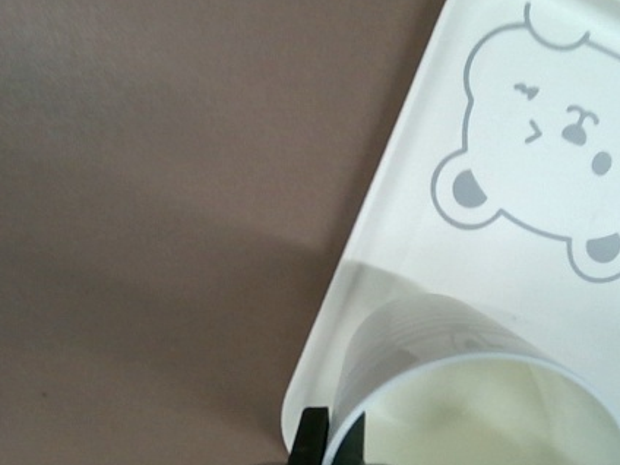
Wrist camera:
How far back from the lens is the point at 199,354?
23.0 centimeters

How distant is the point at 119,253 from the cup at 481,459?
15.7 centimeters

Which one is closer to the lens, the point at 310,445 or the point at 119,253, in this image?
The point at 310,445

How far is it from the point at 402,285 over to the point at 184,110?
10.7 centimeters

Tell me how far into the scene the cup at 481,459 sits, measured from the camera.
19.8 centimeters

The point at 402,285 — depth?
22.2 centimeters

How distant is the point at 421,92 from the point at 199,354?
13.4 centimeters

